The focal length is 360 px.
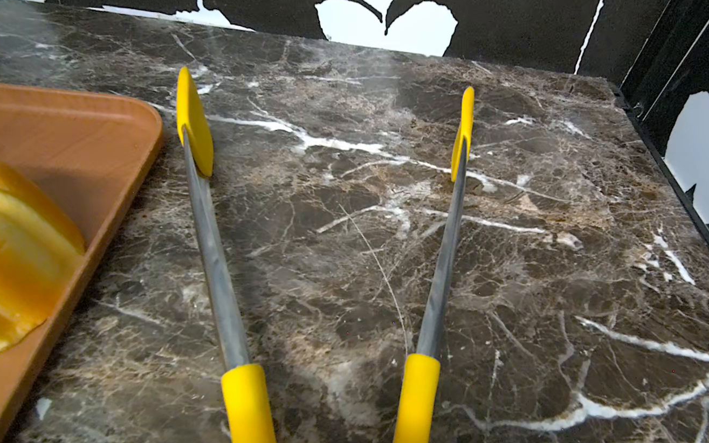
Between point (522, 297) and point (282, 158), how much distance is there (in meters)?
0.177

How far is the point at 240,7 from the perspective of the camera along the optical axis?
1.286ft

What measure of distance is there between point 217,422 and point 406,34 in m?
0.358

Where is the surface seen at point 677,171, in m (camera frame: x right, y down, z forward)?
(0.332, -0.050, 0.334)

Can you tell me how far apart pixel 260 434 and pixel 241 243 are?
0.354ft

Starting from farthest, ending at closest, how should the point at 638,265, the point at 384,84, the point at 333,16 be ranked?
the point at 333,16 > the point at 384,84 > the point at 638,265

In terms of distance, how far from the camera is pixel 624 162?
0.897 ft

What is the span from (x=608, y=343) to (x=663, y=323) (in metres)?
0.041

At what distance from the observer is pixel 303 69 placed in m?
0.340

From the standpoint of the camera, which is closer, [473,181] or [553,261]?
[553,261]

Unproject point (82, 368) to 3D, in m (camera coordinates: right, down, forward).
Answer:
(-0.114, 0.060, 0.168)

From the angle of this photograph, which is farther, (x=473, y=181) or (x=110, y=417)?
(x=473, y=181)

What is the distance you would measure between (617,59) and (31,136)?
49.6 cm

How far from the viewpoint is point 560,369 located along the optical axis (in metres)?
0.162

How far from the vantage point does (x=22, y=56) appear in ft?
1.077

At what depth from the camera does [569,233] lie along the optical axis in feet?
0.727

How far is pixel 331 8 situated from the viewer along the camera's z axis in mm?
380

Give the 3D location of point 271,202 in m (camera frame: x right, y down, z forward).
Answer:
(-0.048, -0.009, 0.235)

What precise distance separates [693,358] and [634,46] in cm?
32.7

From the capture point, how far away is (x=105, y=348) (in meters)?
0.174

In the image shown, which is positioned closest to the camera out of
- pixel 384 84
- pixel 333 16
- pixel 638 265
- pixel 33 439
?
pixel 33 439

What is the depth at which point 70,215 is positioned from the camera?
219mm

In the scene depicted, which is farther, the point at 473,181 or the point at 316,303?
the point at 473,181
